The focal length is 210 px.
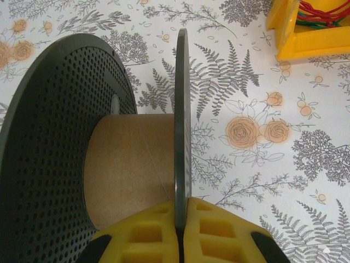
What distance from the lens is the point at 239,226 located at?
0.070 meters

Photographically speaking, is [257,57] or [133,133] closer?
[133,133]

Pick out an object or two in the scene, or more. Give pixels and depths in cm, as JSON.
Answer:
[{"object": "black spool", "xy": [54, 137], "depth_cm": 10.3}, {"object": "cardboard core", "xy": [131, 164], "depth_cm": 11.9}]

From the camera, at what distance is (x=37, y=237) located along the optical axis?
93 millimetres

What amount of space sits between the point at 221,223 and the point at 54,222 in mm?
82

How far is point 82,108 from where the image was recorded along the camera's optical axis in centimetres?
12.8

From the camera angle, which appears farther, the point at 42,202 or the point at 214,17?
the point at 214,17

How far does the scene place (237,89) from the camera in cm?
26.8

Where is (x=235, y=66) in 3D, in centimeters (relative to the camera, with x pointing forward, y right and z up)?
(27.1, 7.5, 8.4)

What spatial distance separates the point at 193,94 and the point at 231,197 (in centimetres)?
13.5

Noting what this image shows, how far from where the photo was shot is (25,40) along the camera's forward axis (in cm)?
30.8

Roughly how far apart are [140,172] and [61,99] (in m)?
0.056

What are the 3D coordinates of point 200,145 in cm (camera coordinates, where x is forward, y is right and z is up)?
(26.5, 3.0, -1.7)

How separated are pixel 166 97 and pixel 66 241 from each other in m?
0.200

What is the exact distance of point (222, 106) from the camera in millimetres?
267

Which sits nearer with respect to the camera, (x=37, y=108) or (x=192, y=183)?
(x=37, y=108)

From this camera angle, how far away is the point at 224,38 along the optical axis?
0.276m

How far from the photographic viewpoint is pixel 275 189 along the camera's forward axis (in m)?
0.251
